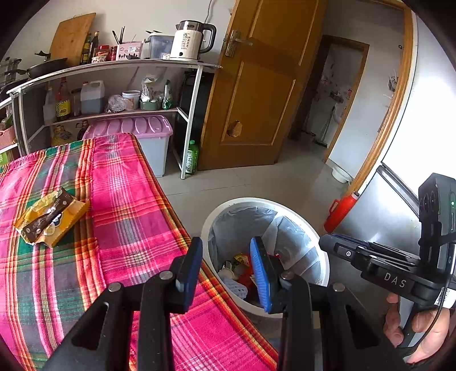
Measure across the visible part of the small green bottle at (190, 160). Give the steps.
Real span ≈ 22.3 cm
Edges: (189, 173), (194, 140)
Apparent span = √((194 - 189)² + (173 - 140)²) = 33 px
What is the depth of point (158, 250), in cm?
18.1
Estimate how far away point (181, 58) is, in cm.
62.3
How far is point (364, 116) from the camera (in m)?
1.535
